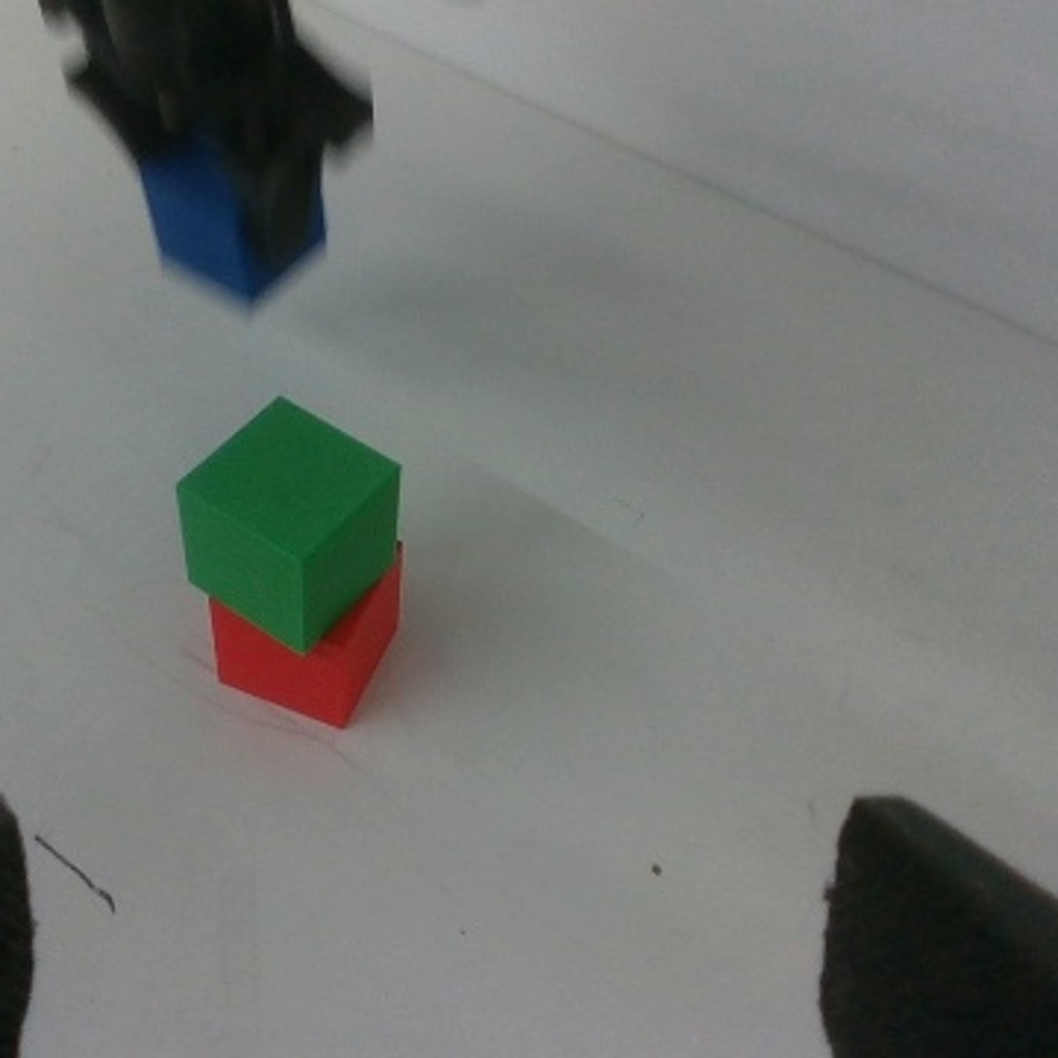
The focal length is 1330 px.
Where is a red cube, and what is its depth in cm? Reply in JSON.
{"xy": [315, 680], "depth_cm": 45.9}
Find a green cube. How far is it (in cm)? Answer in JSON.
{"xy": [289, 498], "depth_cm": 41.2}
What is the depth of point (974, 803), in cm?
46.4
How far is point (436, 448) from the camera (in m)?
0.55
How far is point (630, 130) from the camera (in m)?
0.71
